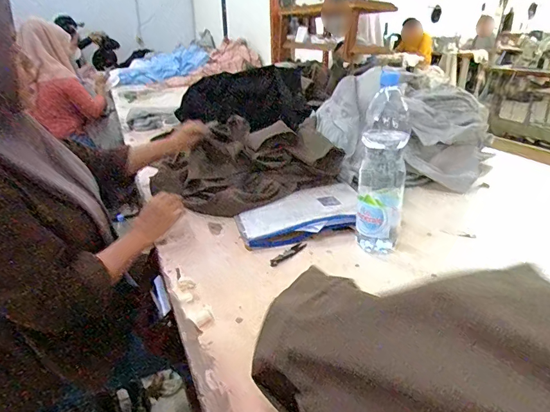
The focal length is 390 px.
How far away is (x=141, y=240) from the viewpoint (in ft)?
2.640

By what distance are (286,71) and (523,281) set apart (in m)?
1.197

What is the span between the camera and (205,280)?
0.715 meters

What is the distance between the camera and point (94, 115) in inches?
92.08

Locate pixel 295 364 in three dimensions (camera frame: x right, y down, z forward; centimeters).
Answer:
(1.9, 14.7, 36.1)

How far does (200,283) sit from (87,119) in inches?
78.65

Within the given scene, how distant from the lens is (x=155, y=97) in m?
2.606

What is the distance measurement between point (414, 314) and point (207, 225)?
2.136 feet

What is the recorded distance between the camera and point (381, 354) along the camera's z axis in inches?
12.10

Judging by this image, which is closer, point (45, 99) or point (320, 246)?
point (320, 246)

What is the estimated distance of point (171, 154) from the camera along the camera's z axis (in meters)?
1.144

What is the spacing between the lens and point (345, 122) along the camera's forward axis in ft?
3.706

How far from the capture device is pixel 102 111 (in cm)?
239.3

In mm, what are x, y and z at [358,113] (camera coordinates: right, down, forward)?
(241, -266, 1118)

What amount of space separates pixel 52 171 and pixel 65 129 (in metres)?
1.705

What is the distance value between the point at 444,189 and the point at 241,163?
550 millimetres

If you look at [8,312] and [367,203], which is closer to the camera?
[367,203]

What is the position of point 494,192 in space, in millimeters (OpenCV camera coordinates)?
(588, -37, 1044)

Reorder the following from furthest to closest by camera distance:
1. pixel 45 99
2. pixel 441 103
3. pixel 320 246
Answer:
pixel 45 99, pixel 441 103, pixel 320 246

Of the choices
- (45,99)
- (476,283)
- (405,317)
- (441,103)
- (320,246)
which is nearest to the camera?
(476,283)

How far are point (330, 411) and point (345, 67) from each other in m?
1.582

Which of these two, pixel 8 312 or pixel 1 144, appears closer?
pixel 1 144

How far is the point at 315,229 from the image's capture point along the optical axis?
32.13 inches
